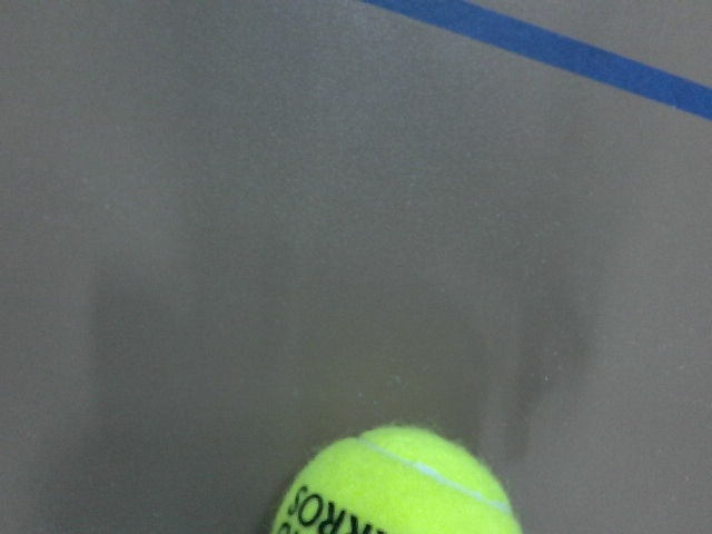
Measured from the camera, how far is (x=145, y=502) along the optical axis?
166 mm

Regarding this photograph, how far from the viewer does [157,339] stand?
0.529 feet

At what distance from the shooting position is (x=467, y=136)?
16.8cm

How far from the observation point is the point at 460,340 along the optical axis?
0.174 m

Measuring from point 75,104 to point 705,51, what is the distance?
0.206 meters

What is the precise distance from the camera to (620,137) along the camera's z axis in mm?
175

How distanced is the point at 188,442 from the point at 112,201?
80 mm

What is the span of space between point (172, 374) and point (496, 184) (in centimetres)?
12.2

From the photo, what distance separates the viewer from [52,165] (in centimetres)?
15.2

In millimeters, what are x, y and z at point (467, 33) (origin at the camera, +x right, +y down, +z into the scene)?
(36, -74, 164)

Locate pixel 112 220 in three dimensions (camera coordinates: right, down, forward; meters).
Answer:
(-0.074, -0.013, 0.156)

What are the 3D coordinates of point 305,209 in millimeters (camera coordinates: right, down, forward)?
(-16, -18, 163)

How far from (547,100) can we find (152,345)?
15.1 centimetres

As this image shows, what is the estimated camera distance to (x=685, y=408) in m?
0.189

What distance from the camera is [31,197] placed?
0.500ft

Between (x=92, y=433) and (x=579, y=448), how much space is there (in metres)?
0.166

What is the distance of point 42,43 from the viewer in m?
0.149

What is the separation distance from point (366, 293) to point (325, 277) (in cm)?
1.5
